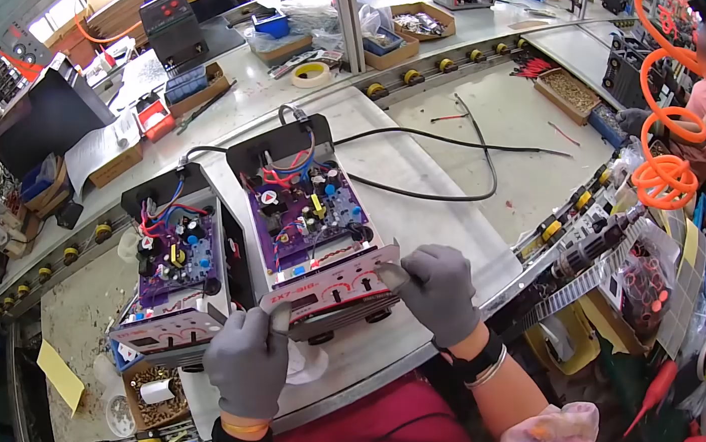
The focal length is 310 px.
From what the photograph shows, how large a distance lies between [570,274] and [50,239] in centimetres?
126.8

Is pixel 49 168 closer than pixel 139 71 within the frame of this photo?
Yes

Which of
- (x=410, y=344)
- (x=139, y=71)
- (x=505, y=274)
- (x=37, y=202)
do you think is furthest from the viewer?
(x=139, y=71)

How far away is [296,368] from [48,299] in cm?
84.3

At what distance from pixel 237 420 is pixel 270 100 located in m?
0.75

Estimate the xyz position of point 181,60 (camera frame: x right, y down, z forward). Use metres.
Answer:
(-0.658, -0.651, 0.967)

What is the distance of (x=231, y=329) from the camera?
0.878ft

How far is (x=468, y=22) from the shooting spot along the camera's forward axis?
0.97 meters

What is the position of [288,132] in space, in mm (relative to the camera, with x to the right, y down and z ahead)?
(-87, -123, 411)

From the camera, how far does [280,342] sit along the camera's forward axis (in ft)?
0.92

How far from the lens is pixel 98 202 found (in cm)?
63.4

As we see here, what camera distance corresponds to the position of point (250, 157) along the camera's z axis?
1.311 feet

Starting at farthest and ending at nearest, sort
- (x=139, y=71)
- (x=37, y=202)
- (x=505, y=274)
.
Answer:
(x=139, y=71) → (x=37, y=202) → (x=505, y=274)

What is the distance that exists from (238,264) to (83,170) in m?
0.62

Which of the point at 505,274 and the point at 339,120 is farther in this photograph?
the point at 339,120

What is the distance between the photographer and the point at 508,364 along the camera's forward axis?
295mm

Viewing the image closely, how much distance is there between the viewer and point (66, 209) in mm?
582

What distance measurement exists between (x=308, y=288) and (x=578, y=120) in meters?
0.99

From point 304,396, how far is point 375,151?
47.8 centimetres

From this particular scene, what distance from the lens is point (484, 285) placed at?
478 millimetres

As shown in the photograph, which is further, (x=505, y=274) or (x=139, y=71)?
(x=139, y=71)

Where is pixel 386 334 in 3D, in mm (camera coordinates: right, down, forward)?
(54, 169, 443)

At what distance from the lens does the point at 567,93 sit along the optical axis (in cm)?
81.9
